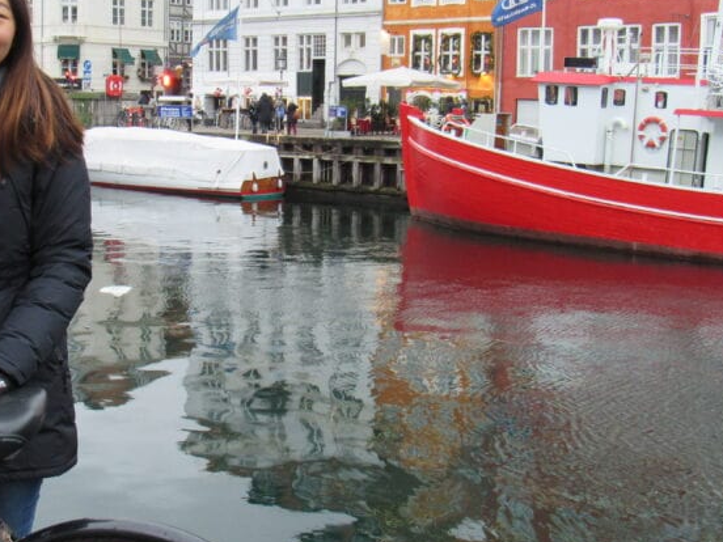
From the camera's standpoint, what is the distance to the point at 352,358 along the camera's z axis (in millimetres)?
13307

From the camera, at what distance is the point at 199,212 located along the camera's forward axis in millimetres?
30586

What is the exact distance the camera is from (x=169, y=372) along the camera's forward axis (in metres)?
12.2

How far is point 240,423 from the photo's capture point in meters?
10.2

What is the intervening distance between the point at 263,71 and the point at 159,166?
1431 centimetres

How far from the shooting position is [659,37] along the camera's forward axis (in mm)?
36908

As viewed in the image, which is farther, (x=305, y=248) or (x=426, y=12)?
(x=426, y=12)

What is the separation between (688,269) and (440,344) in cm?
984

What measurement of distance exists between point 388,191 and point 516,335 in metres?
19.5

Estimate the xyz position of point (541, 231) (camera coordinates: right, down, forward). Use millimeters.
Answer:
(3867, -877, 24994)

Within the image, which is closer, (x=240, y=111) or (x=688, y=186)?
(x=688, y=186)

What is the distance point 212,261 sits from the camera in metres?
21.5

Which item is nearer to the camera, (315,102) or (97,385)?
(97,385)

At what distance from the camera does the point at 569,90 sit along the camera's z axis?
25.2 meters

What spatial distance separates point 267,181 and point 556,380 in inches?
899

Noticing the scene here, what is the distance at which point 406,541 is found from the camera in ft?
24.7

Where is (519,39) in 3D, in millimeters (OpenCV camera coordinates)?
(5472, -8022, 39662)

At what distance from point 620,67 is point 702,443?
16754 mm

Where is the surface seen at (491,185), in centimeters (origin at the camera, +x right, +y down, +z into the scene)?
(288, -191, 2558)

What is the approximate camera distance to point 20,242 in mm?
2992

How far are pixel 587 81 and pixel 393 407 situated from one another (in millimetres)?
15485

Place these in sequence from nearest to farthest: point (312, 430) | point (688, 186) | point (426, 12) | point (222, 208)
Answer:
1. point (312, 430)
2. point (688, 186)
3. point (222, 208)
4. point (426, 12)

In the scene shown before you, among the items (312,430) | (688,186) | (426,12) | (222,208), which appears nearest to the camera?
(312,430)
